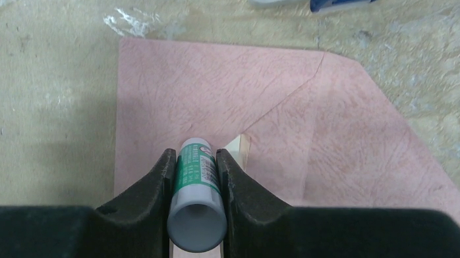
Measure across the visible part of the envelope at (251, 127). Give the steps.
Actual span ~ 17.5 cm
Edge pixels: (116, 109), (429, 151)
Apparent span = sqrt((429 - 116)**2 + (151 - 109)**2) = 316 px
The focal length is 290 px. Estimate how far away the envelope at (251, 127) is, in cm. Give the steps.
Distance = focal length * actual span / apparent span = 290 * 17.5 / 316 = 16.1 cm
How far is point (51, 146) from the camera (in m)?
0.173
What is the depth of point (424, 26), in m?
0.143
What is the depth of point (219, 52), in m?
0.155
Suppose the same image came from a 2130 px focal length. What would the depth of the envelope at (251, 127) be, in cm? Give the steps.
Distance = focal length * actual span / apparent span = 2130 * 17.5 / 316 = 118.0 cm
